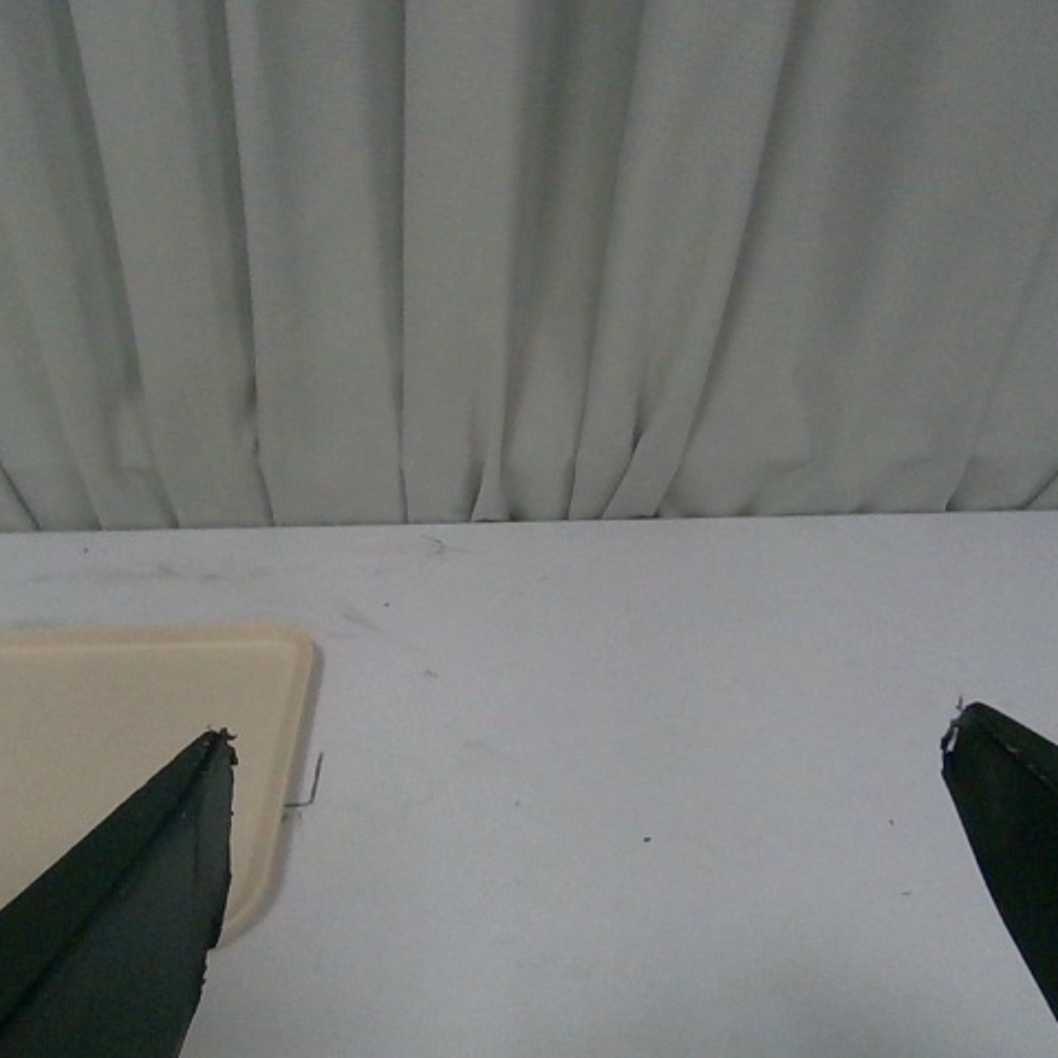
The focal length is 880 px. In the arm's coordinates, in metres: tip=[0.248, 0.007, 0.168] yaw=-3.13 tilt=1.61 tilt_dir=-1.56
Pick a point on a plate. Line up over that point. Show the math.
Plate: at (23, 772)
Spot straight below the gripper: below the picture
Error right in the picture ≈ -0.250 m
Error up in the picture ≈ 0.264 m
Picture right, in the arm's axes = (cos(yaw), sin(yaw)) = (cos(-3.13), sin(-3.13)) = (-1.000, -0.012)
Picture up, in the arm's axes = (-sin(yaw), cos(yaw)) = (0.012, -1.000)
Move = error right × picture right + error up × picture up = -0.250 × (-1.000, -0.012) + 0.264 × (0.012, -1.000) = (0.253, -0.261) m
Target = tip + move = (0.248, 0.007) + (0.253, -0.261) = (0.501, -0.254) m
Distance to move = √(0.253² + (-0.261)²) = 0.363 m
Already lined up (within 0.02 m)? 0.363 ≥ 0.02, so no
